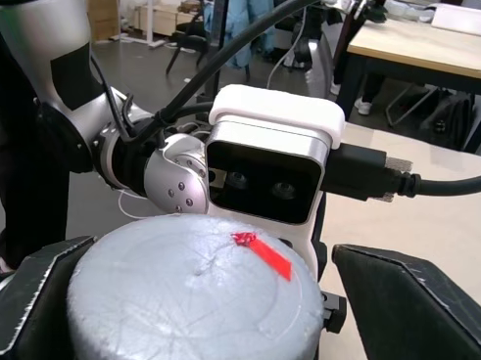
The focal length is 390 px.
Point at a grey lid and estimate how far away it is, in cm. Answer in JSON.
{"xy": [181, 318], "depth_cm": 6.5}
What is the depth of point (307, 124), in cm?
14.4
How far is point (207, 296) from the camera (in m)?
0.069
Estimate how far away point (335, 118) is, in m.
0.146
